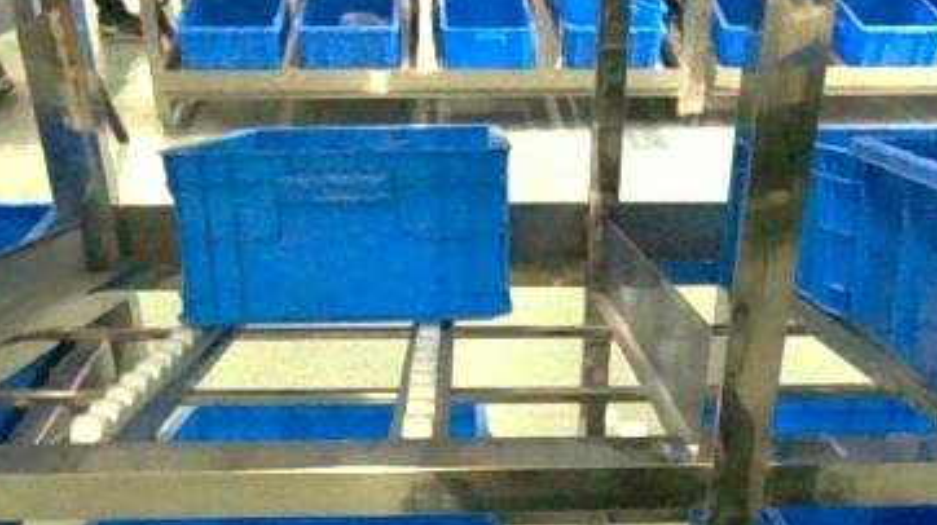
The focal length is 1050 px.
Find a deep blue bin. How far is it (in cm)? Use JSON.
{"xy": [324, 223], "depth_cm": 96.0}
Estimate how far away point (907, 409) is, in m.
1.045
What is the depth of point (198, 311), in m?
0.977
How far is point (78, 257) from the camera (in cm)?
129.4
